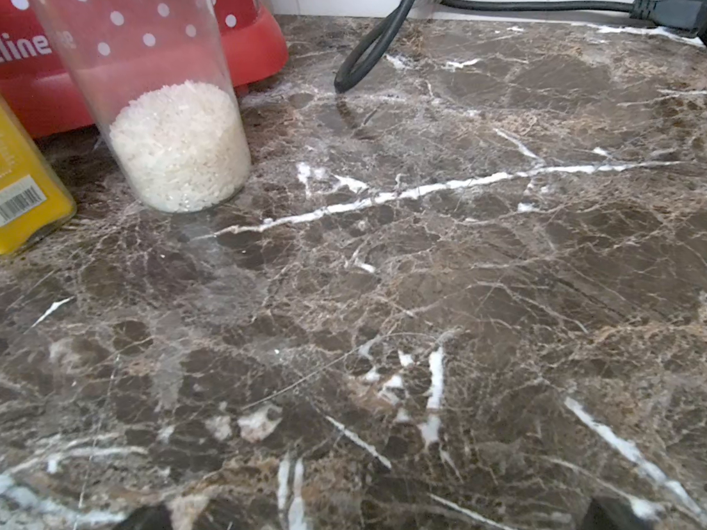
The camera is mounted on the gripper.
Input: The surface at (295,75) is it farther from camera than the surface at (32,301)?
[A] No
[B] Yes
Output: B
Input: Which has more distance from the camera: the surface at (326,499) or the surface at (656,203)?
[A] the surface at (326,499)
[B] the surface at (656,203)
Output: B
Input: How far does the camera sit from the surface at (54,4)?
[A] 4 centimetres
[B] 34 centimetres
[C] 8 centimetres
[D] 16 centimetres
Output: D
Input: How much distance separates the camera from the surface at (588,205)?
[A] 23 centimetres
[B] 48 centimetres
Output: A
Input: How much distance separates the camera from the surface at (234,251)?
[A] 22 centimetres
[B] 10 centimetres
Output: A
